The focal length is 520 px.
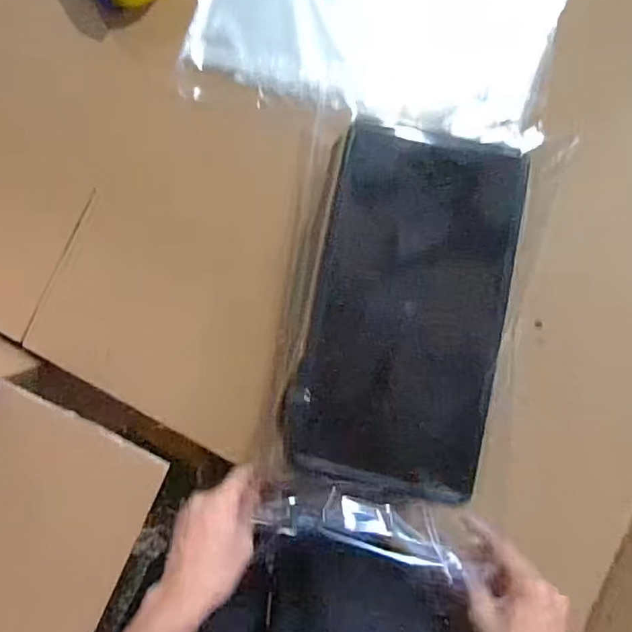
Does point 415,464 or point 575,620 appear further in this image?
point 575,620

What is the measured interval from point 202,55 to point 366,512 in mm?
493

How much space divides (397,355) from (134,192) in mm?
367

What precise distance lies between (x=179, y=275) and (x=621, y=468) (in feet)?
1.735

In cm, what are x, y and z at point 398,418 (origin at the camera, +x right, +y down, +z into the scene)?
(6.5, 8.1, 47.6)

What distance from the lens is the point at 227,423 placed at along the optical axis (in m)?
0.667

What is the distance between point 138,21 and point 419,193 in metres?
0.418

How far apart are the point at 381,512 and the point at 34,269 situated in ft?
2.027

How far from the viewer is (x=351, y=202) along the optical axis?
0.455 metres

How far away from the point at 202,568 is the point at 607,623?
0.412 metres

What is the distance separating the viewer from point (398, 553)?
0.475 meters

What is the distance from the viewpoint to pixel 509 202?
17.58 inches

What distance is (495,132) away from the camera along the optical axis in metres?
0.556

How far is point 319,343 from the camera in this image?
46.6 centimetres

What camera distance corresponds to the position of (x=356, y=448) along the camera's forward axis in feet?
1.562

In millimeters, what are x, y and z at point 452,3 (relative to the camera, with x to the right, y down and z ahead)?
(157, -362, 567)

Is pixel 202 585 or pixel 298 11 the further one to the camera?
pixel 298 11

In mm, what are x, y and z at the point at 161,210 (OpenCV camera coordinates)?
(-195, -133, 619)

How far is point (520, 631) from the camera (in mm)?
469

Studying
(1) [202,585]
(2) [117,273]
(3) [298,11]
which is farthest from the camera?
(2) [117,273]

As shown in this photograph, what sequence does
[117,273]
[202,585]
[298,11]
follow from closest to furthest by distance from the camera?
[202,585] < [298,11] < [117,273]

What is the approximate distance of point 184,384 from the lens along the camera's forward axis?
0.660 m
